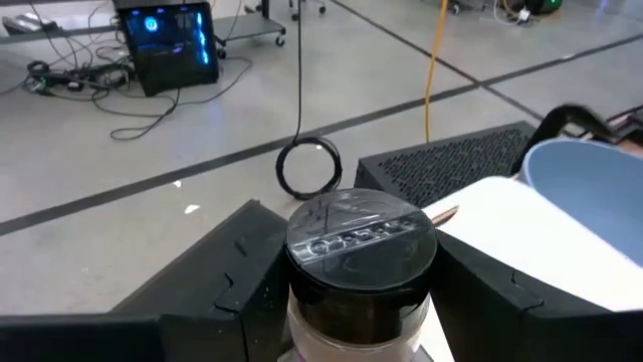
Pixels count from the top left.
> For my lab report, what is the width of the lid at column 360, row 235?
3.5 cm.
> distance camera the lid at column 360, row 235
9.1 cm.
